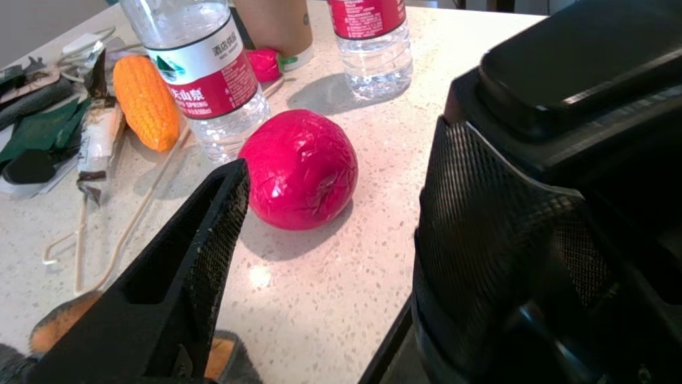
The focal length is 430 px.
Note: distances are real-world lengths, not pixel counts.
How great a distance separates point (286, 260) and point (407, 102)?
7.41 inches

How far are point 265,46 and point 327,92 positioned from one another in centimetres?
9.0

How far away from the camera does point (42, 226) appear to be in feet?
1.214

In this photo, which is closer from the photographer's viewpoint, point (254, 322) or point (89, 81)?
point (254, 322)

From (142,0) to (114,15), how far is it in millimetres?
536

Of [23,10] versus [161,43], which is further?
[23,10]

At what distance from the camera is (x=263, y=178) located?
263 millimetres

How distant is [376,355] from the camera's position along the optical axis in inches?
8.45

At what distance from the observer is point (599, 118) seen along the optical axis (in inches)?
3.29

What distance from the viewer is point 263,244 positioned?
0.306 meters

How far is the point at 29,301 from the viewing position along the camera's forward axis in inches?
12.40

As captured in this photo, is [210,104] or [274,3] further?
[274,3]

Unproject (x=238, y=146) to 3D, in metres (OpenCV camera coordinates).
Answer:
(-0.082, -0.037, 0.346)

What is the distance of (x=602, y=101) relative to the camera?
0.082m

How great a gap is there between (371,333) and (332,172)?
0.101 m

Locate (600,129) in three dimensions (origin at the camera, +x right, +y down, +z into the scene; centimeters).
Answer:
(5.2, -1.3, 8.3)

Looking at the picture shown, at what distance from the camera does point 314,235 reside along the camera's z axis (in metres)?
0.302

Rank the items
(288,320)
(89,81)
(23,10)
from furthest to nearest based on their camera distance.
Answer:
(23,10) → (89,81) → (288,320)

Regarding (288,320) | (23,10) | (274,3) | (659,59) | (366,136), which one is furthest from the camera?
(23,10)

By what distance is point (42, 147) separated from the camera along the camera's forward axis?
42.0cm

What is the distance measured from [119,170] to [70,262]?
0.102 metres

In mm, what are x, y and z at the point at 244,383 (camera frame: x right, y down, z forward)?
(-49, 97, 214)

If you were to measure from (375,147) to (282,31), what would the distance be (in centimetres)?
17.7
